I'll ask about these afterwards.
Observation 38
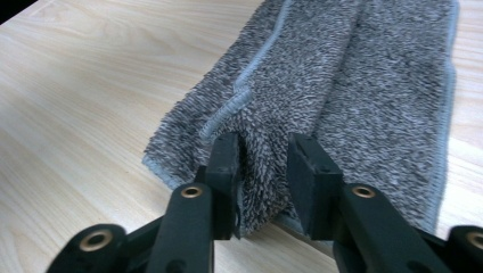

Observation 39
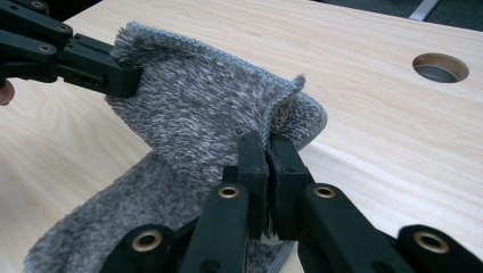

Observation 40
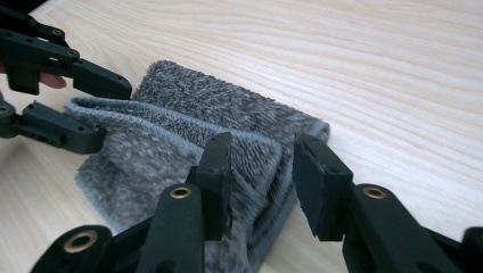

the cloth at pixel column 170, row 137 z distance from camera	0.164 m
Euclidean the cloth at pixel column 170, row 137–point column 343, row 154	0.115 m
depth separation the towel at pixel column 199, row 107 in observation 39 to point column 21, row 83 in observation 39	0.193 m
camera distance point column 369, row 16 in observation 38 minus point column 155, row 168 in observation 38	0.074 m
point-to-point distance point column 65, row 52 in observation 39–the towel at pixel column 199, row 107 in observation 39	0.078 m
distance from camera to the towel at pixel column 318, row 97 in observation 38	0.132 m
